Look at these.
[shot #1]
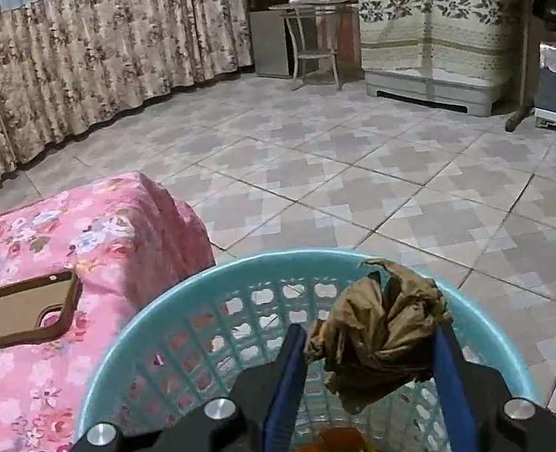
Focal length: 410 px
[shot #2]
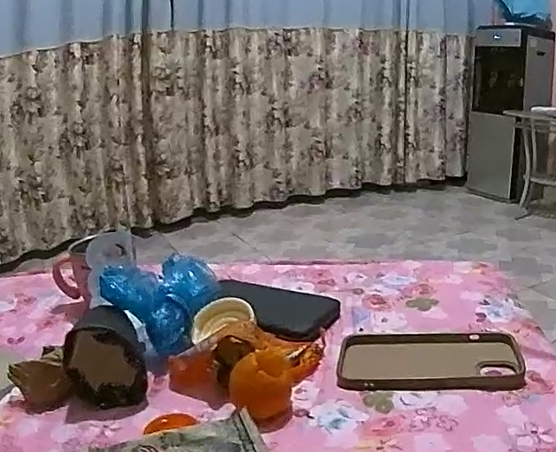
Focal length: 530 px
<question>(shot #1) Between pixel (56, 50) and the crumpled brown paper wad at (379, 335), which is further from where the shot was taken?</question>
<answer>Pixel (56, 50)</answer>
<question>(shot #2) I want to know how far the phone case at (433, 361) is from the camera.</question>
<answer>About 41.5 cm</answer>
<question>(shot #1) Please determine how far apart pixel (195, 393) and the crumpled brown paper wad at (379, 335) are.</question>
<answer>About 20.9 cm</answer>
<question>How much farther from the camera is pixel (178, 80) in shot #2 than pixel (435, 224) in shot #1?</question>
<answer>137.4 cm</answer>
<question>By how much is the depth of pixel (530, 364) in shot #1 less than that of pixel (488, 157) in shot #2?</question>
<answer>227.6 cm</answer>
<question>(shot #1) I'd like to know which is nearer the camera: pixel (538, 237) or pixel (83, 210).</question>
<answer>Pixel (83, 210)</answer>
